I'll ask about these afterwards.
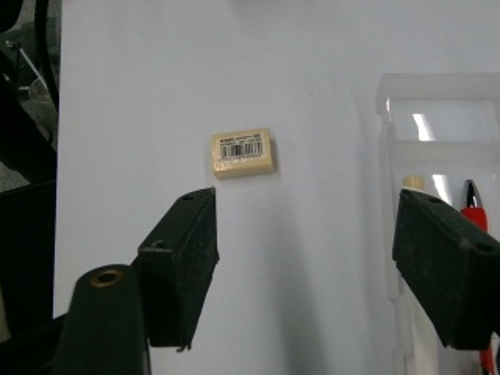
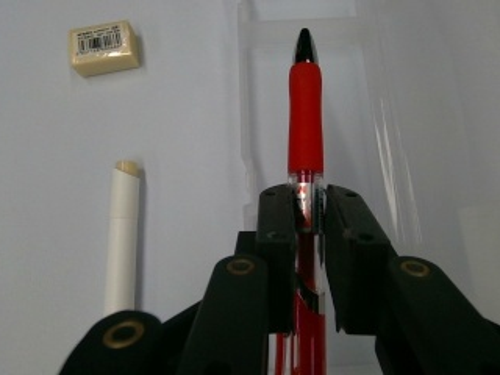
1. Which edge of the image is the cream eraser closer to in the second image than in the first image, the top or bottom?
top
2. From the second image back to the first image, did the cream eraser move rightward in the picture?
yes
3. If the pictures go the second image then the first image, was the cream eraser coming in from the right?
no
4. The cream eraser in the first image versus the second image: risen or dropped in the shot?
dropped
